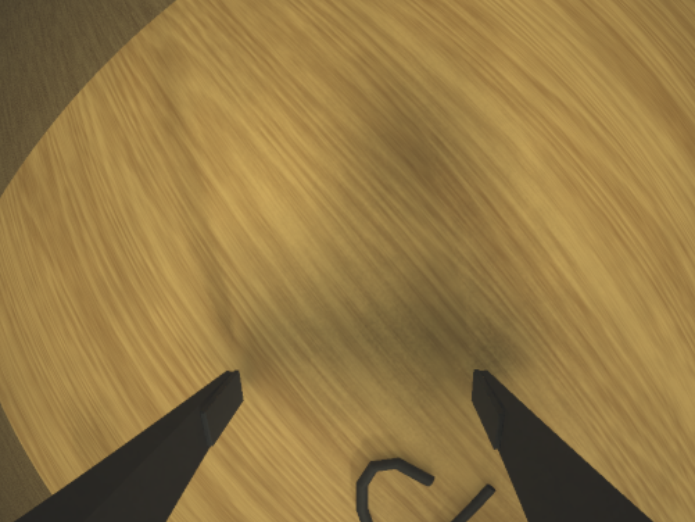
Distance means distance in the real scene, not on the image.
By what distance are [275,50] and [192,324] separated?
0.427 feet

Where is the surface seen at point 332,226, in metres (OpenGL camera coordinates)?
(-0.006, 0.013, -0.150)

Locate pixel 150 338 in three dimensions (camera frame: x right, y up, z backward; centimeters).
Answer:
(-9.2, -3.6, -15.8)

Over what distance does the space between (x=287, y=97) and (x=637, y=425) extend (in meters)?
0.220

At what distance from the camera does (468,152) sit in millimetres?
144

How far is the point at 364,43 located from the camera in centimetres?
15.2

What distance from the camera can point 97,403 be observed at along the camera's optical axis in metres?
0.162

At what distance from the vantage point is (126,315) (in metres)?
0.161

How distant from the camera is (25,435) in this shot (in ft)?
0.558

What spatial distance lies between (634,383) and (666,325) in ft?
0.101

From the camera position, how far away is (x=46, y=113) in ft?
4.057

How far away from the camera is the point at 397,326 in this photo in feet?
0.475

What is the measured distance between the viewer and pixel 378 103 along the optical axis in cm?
15.0

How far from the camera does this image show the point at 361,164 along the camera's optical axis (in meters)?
0.150

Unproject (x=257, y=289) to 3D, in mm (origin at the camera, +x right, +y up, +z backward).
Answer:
(-37, -12, -153)

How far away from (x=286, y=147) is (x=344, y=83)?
0.124 ft

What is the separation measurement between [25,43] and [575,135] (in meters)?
2.504

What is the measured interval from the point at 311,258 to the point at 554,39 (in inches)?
6.07
